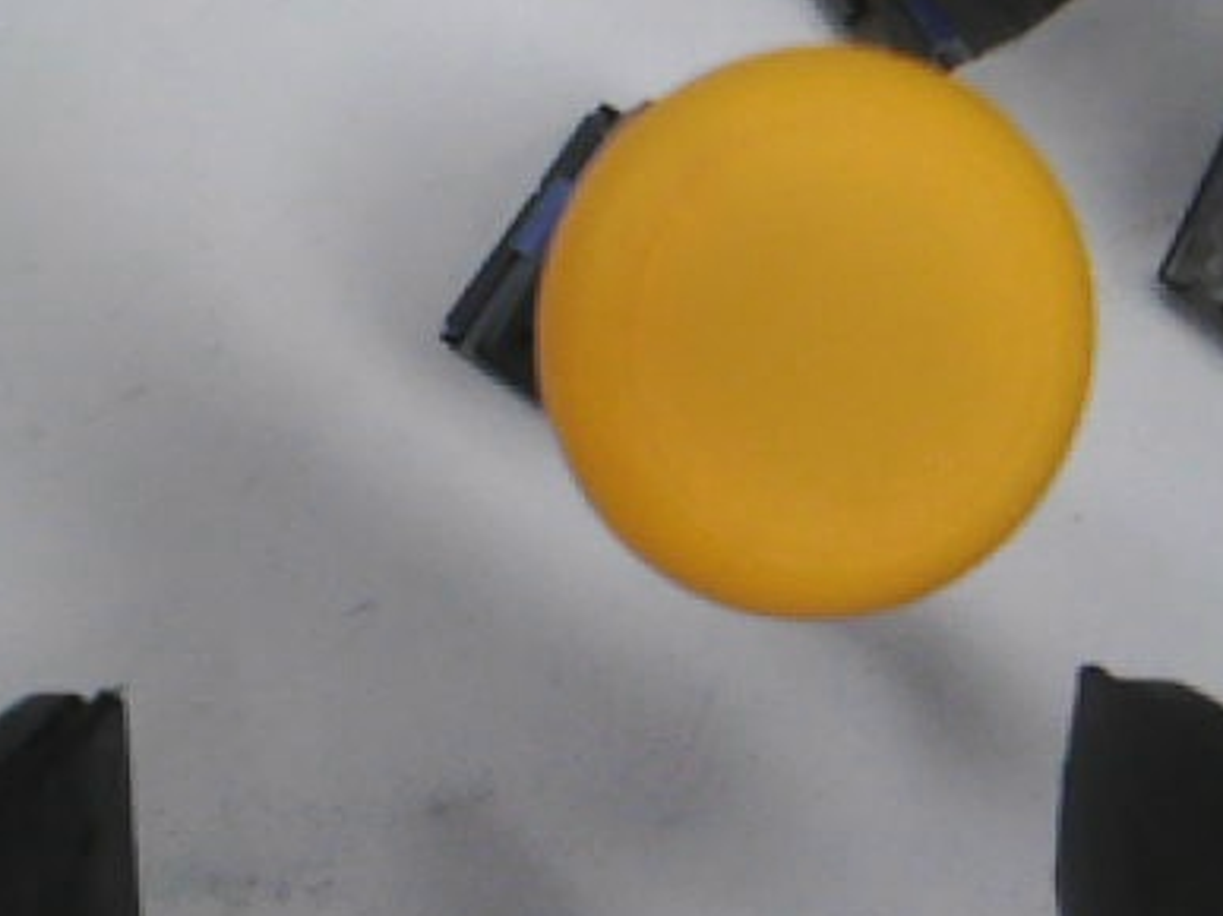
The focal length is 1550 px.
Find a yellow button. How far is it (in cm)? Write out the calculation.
Pixel: (816, 304)
Endpoints: (815, 52), (815, 614)
Apparent size = 614 − 52 = 562 px
Physical size ≈ 3.8 cm
Distance = focal length × physical size / apparent size = 1550 × 3.8 / 562 = 10.5 cm
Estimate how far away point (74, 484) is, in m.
0.170
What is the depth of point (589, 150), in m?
0.158
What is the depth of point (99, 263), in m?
0.168
